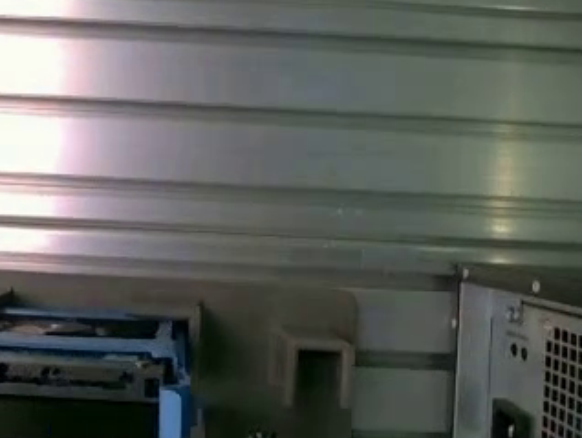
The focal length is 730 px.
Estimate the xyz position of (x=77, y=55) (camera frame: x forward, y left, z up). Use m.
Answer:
(0.352, 0.107, 0.082)

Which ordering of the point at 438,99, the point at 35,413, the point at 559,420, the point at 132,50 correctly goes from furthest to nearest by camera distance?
the point at 438,99 → the point at 132,50 → the point at 559,420 → the point at 35,413

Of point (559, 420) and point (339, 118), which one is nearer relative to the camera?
point (559, 420)

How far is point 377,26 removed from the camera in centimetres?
37.5

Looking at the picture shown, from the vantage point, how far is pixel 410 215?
0.378m

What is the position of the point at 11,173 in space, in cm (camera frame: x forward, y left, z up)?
(34.8, 13.9, 2.3)

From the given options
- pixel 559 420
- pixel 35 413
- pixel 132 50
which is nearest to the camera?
pixel 35 413

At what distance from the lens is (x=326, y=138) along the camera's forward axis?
1.217 feet

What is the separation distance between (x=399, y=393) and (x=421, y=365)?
1.8cm

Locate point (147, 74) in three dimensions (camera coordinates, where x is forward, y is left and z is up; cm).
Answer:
(35.7, 7.2, 7.3)

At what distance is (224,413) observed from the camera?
35.6 centimetres

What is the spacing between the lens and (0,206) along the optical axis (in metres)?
0.347

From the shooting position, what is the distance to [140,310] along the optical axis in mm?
346

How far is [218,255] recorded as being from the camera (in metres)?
0.363

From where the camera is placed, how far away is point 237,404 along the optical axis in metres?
0.358

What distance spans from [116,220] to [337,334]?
0.123m

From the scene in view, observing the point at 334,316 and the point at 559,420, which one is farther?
the point at 334,316

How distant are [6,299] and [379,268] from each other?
18.5cm

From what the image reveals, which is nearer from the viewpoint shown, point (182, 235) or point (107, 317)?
point (107, 317)

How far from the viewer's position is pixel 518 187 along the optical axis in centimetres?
38.6

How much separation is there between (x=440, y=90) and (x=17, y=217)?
0.223 meters

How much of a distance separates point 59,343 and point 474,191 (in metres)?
0.231

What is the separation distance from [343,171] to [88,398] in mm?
202
